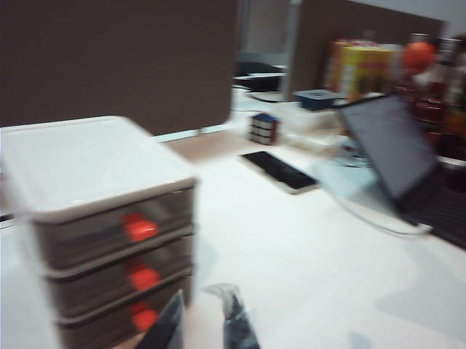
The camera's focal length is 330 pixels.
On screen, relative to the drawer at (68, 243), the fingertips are lower.
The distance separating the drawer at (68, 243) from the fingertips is 18.2 cm.
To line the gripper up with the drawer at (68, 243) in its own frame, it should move 11.4 cm to the left and 7.9 cm down.
